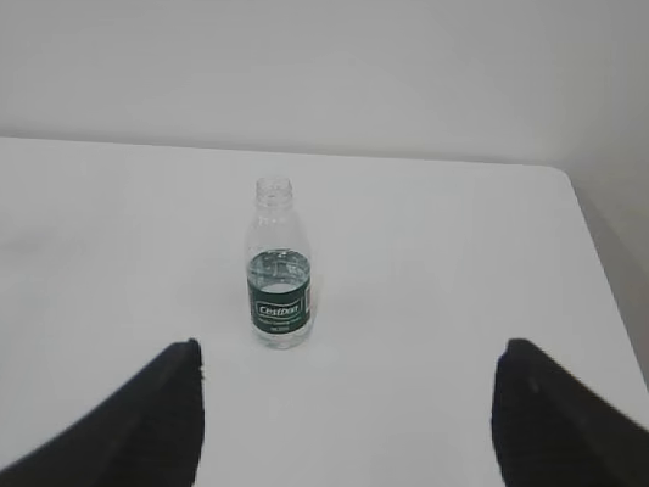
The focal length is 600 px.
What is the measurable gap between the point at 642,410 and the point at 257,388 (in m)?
0.328

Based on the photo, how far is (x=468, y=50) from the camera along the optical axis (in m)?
0.703

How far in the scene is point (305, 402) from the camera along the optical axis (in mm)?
519

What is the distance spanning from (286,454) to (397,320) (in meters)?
0.174

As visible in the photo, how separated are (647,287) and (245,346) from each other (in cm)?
65.6

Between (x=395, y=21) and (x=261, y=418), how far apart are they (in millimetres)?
463

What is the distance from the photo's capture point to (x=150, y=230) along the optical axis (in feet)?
2.342

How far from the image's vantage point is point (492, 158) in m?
0.803

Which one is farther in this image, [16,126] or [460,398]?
[16,126]

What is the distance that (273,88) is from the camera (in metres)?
0.773

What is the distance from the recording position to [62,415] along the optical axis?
51.9cm

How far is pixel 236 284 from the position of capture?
25.12 inches

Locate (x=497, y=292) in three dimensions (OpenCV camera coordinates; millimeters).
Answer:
(179, 51, 614)

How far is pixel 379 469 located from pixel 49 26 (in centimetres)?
64.8

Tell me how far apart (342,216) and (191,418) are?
2.028ft

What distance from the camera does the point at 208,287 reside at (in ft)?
2.082

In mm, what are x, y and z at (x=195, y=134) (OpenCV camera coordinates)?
(-180, -152, 842)

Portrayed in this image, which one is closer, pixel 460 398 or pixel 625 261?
pixel 460 398

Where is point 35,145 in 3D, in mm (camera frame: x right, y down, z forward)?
(-410, -140, 875)

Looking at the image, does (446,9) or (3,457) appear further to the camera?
(446,9)

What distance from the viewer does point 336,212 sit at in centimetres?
72.9

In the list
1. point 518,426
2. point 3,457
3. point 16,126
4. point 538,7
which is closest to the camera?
point 518,426

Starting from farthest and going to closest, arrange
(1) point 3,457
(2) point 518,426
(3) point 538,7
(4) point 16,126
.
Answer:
(4) point 16,126 > (3) point 538,7 > (1) point 3,457 > (2) point 518,426
